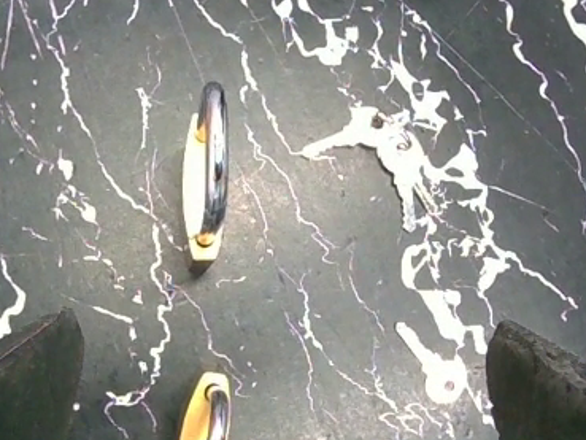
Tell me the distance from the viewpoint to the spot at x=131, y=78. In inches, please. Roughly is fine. 12
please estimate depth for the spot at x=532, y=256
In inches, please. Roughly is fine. 13
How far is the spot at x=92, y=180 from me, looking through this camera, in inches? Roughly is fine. 12
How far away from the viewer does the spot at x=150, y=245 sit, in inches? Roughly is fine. 12
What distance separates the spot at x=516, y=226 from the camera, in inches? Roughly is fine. 13
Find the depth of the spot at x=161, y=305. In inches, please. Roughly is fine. 12
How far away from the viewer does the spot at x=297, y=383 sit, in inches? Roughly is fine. 12
